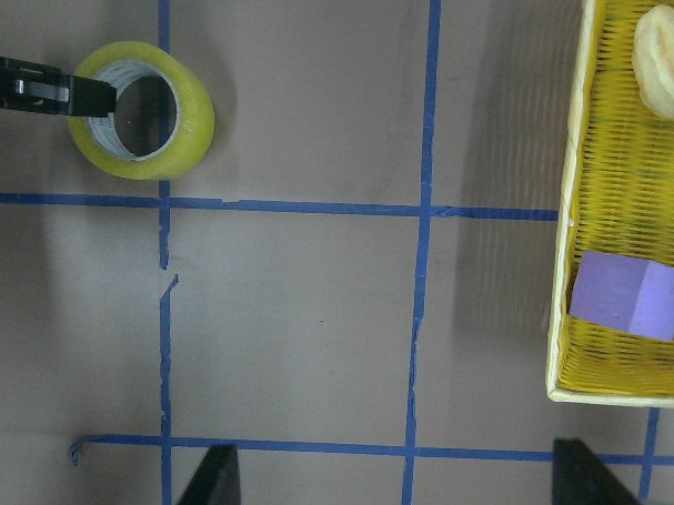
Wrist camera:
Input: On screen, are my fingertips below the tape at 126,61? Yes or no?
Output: Yes.
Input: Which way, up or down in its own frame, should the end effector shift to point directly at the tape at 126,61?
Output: Up.
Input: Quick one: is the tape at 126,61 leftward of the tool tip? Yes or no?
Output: Yes.
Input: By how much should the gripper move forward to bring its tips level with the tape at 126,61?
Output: Roughly 0.281 metres.
